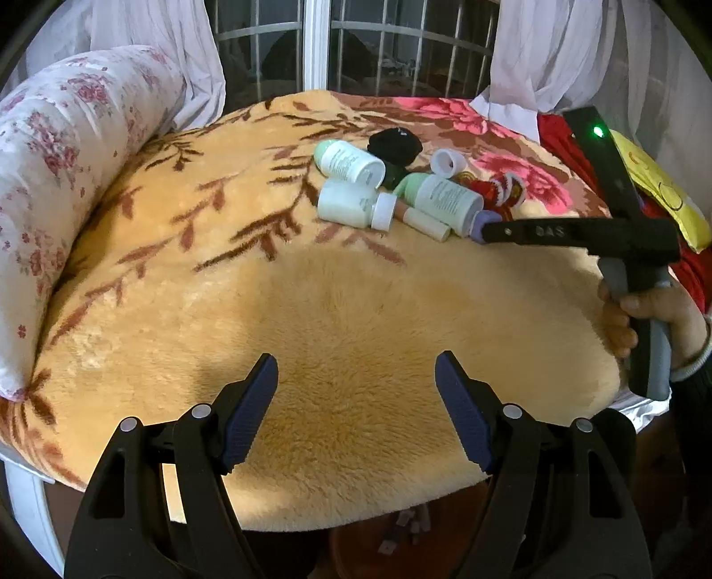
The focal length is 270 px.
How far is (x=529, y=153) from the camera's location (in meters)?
0.466

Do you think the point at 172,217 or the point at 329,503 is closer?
the point at 329,503

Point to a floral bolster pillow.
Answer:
[58,177]

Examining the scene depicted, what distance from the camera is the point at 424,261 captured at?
207 millimetres

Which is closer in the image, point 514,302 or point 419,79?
point 514,302

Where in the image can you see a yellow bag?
(658, 187)

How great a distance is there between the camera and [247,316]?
0.513 feet

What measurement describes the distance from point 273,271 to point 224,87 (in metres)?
0.554

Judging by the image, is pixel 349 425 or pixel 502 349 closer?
pixel 349 425

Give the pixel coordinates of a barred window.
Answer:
(356, 40)

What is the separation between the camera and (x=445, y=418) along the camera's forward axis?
123 mm

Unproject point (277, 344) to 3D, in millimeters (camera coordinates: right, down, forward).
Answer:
(-44, 30, 145)

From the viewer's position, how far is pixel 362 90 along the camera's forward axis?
24.57 inches

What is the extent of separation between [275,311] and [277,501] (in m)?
0.110

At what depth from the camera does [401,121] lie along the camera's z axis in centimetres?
47.1

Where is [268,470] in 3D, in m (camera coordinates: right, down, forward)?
(-0.043, 0.086, 0.104)

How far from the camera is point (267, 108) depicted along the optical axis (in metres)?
0.468

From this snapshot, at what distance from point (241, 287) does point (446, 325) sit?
13.5 cm

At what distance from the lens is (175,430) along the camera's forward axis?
60mm

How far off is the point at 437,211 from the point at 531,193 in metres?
0.232
